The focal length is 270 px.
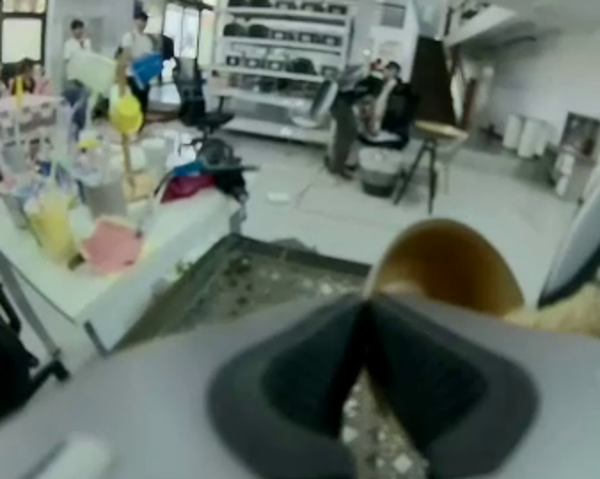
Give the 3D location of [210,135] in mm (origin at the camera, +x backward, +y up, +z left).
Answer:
(-3156, 1223, 1153)

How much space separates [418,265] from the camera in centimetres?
14.7

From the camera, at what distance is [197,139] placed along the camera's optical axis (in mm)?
3056

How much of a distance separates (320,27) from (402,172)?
2.249m

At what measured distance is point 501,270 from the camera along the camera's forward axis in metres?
0.134

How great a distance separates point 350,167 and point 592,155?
3.252 metres

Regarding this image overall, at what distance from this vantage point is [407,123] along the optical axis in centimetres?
260.0

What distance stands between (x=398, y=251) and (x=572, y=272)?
0.084 metres

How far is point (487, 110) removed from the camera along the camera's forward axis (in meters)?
4.135

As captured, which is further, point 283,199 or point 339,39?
point 339,39

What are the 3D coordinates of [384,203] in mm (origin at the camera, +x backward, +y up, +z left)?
(-2361, 316, -767)

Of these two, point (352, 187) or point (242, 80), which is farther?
point (242, 80)

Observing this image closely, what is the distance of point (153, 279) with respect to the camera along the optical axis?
514 millimetres

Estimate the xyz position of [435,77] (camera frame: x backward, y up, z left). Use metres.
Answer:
(-3.385, 2.582, -2.161)

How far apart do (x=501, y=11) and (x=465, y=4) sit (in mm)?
789

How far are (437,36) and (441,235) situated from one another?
16.193 feet

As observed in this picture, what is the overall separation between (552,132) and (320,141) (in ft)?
11.961

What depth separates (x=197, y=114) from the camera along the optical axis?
2.824 meters

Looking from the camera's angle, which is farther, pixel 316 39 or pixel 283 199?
pixel 316 39

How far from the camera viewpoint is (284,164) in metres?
3.002

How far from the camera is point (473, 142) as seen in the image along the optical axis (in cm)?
347.9
